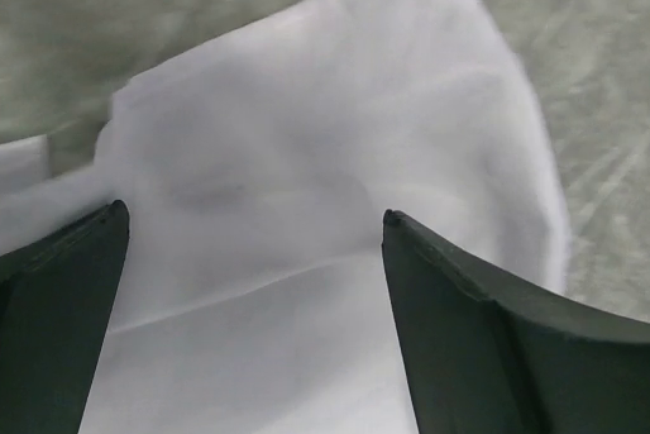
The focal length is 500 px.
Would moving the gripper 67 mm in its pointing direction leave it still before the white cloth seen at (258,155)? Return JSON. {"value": false}
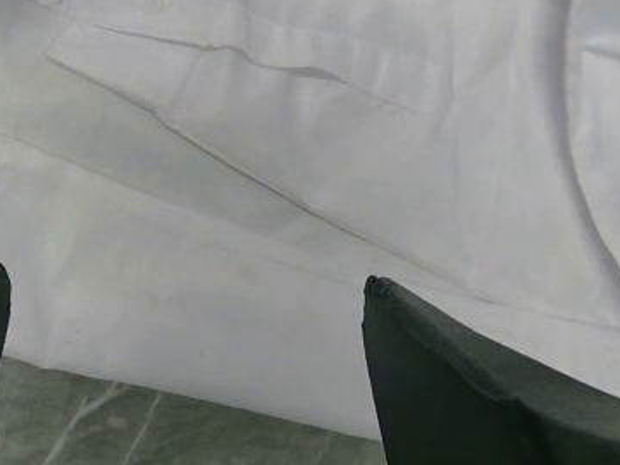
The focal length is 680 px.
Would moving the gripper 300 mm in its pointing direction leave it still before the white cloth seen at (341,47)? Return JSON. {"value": false}
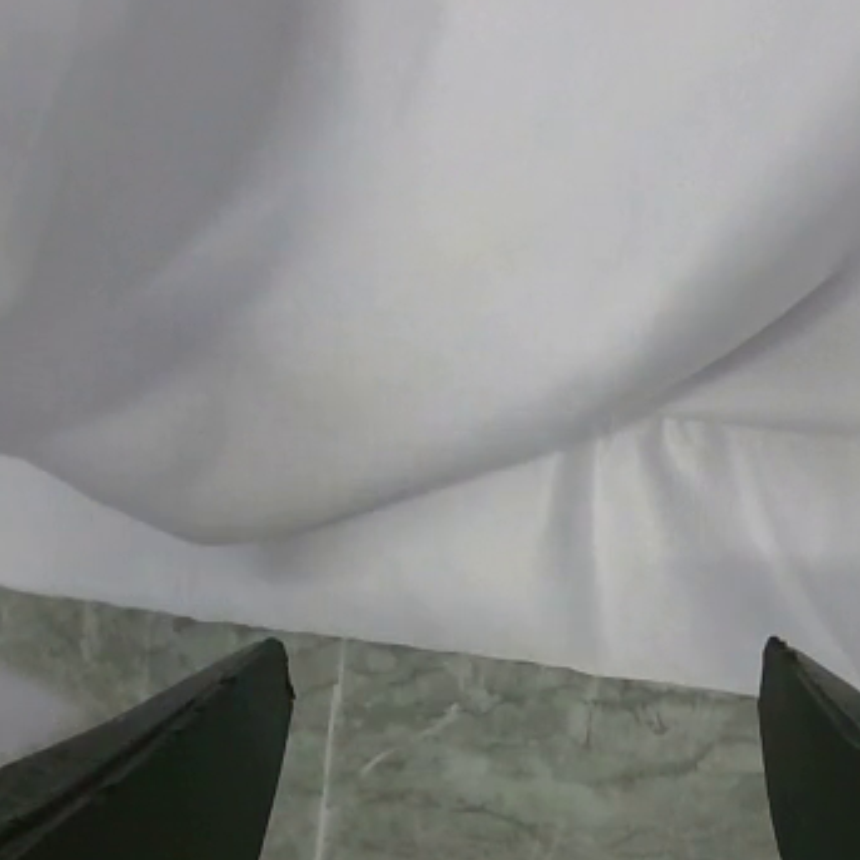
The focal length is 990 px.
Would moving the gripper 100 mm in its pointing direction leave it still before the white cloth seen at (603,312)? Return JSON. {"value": false}
